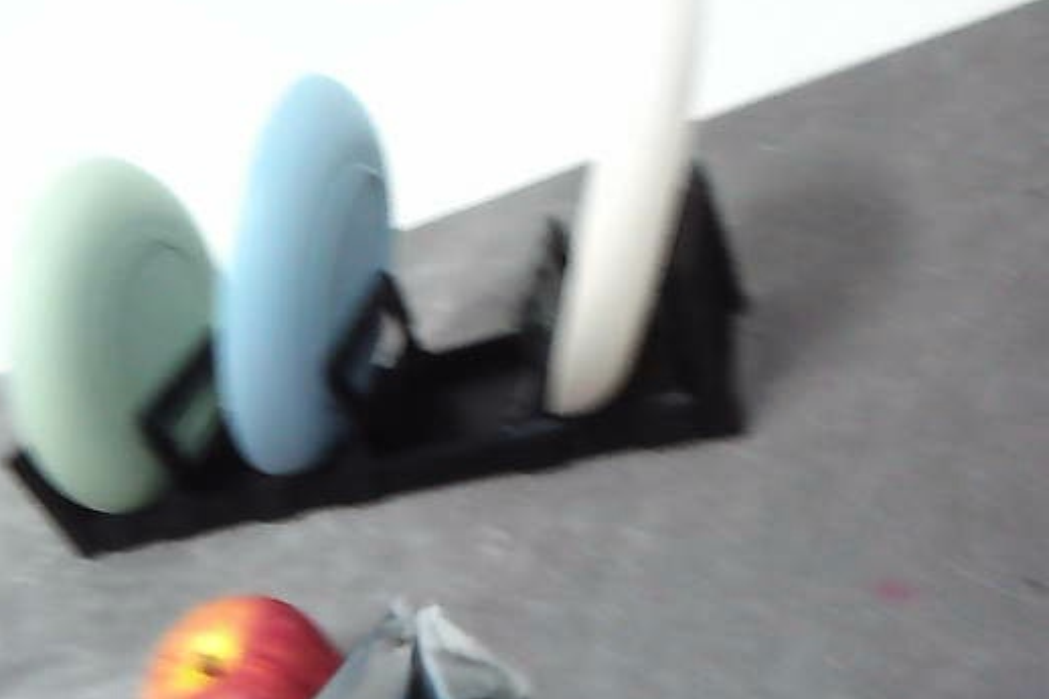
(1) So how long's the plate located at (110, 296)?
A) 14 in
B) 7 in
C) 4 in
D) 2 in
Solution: B
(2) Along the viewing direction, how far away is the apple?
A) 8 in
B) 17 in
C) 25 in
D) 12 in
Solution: D
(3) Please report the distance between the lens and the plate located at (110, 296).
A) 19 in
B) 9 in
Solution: A
